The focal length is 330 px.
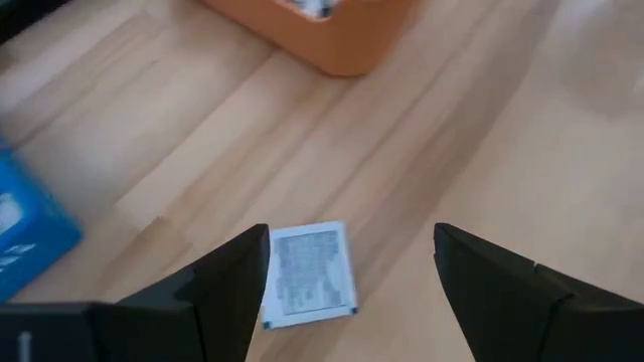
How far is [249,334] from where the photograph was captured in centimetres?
8.7

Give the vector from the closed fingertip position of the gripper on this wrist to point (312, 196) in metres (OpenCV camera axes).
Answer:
(-0.017, -0.012, 0.081)

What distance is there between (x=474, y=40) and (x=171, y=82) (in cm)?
21.4

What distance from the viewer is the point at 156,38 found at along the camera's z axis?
0.707 feet

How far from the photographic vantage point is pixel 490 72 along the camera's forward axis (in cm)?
23.0

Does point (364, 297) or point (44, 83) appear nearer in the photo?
point (364, 297)

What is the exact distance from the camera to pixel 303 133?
203 mm

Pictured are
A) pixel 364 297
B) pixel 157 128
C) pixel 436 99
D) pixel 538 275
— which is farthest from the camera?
pixel 436 99

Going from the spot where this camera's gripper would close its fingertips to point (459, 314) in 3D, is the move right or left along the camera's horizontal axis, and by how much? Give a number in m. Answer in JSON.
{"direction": "right", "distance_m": 0.027}

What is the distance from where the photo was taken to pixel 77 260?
16.8cm

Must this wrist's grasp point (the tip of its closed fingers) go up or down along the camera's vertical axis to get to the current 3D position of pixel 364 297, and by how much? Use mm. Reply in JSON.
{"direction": "down", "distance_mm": 42}

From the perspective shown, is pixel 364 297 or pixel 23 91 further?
pixel 23 91

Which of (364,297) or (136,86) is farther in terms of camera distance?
(136,86)

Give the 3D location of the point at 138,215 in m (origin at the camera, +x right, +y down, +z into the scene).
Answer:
(-0.103, 0.017, 0.178)

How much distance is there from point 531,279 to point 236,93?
0.620 ft

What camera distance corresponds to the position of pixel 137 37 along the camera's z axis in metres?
0.21

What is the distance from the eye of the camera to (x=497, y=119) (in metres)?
0.22

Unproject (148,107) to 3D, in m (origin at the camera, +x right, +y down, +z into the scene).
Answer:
(-0.109, -0.047, 0.199)

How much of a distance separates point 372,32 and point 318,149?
7.2cm

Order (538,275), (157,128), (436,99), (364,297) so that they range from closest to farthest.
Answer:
(538,275) < (364,297) < (157,128) < (436,99)

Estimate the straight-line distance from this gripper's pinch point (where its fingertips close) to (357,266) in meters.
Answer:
0.08

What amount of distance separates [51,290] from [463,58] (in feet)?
0.94

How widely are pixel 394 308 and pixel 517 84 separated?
177 millimetres

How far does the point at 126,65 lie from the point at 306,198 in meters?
0.14

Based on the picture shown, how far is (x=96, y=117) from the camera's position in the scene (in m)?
0.19

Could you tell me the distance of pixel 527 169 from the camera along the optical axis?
20.8 centimetres

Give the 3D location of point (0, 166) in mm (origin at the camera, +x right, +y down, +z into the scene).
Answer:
(-132, -7, 131)
